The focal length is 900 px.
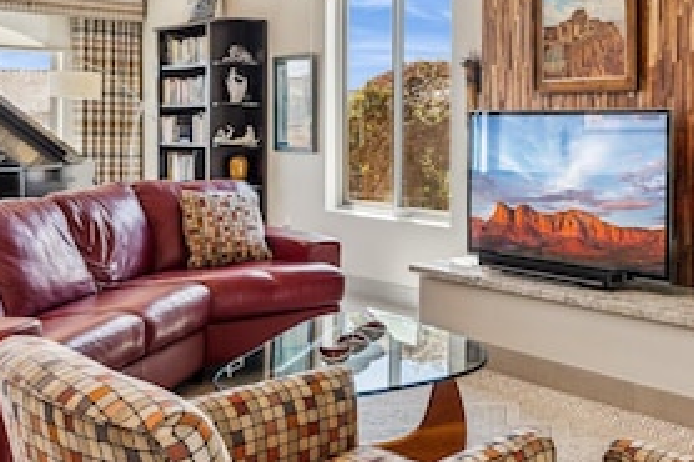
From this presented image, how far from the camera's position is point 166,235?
4.92 m

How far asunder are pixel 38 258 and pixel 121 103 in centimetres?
510

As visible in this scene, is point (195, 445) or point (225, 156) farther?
point (225, 156)

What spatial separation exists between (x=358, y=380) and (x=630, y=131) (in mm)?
1871

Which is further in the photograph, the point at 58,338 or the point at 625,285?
the point at 625,285

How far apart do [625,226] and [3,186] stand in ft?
14.3

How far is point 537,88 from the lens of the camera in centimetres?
467

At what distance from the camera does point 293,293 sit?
4.47 meters

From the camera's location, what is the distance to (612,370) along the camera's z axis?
12.5ft

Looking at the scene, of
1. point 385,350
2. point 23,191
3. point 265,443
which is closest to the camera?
point 265,443

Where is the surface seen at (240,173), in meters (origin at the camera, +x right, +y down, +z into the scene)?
(-0.80, -0.46, 7.32)

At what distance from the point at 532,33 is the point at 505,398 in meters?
1.94

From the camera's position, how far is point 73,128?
28.9 ft

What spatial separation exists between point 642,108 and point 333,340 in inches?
75.7

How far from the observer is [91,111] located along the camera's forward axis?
882 cm

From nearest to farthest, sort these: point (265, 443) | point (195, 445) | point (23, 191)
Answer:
point (195, 445) → point (265, 443) → point (23, 191)

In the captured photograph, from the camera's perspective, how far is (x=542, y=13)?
4599 millimetres

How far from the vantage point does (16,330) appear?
294 centimetres

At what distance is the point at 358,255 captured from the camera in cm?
639

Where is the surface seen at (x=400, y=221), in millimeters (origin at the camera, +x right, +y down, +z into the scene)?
(362, -69, 5975)

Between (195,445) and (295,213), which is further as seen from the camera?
(295,213)

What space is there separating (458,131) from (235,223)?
4.65ft

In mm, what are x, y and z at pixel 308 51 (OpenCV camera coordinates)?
(-273, -1334, 6756)
